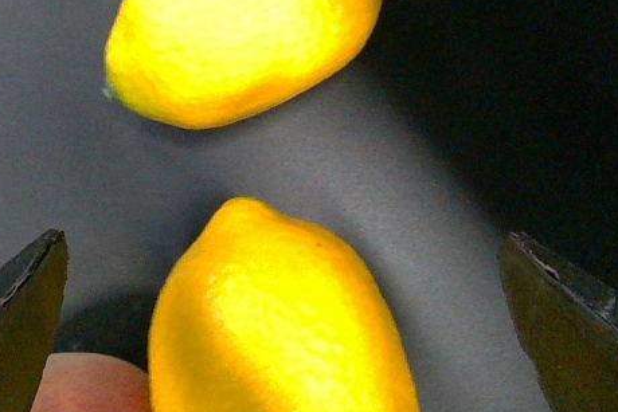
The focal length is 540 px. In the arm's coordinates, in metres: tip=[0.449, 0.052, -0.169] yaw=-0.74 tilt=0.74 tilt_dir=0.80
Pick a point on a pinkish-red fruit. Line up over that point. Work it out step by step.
Pinkish-red fruit: at (81, 400)
Going straight down, the gripper lands at: (266, 250)
Gap right in the picture: about -0.042 m
Gap up in the picture: about -0.034 m
Picture right, in the arm's axes = (cos(yaw), sin(yaw)) = (cos(-0.74), sin(-0.74)) = (0.738, -0.674)
Picture up, in the arm's axes = (-sin(yaw), cos(yaw)) = (0.674, 0.738)
Move = gap right * picture right + gap up * picture up = -0.042 * (0.738, -0.674) + (-0.034) * (0.674, 0.738) = (-0.054, 0.003) m
New position = tip + move = (0.449, 0.052) + (-0.054, 0.003) = (0.395, 0.055) m
Distance to move = sqrt((-0.054)^2 + 0.003^2) = 0.054 m
Lined up before the move (within 0.02 m)? 0.054 >= 0.02, so no
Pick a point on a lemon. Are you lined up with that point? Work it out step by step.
Lemon: at (285, 333)
Going straight down, the gripper lands at: (266, 250)
Gap right in the picture: about 0.003 m
Gap up in the picture: about -0.017 m
Picture right, in the arm's axes = (cos(yaw), sin(yaw)) = (cos(-0.74), sin(-0.74)) = (0.738, -0.674)
Picture up, in the arm's axes = (-sin(yaw), cos(yaw)) = (0.674, 0.738)
Move = gap right * picture right + gap up * picture up = 0.003 * (0.738, -0.674) + (-0.017) * (0.674, 0.738) = (-0.009, -0.015) m
New position = tip + move = (0.449, 0.052) + (-0.009, -0.015) = (0.440, 0.037) m
Distance to move = sqrt((-0.009)^2 + (-0.015)^2) = 0.017 m
Lined up (within 0.02 m)? 0.017 < 0.02, so yes
